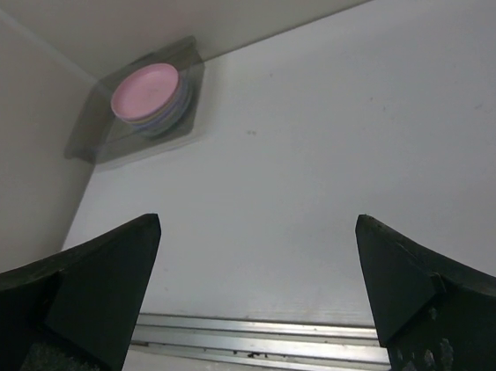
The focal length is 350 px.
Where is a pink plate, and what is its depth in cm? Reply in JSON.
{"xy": [149, 88], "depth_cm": 95.1}
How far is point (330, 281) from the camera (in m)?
0.52
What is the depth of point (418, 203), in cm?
51.4
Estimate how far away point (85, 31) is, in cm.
96.2
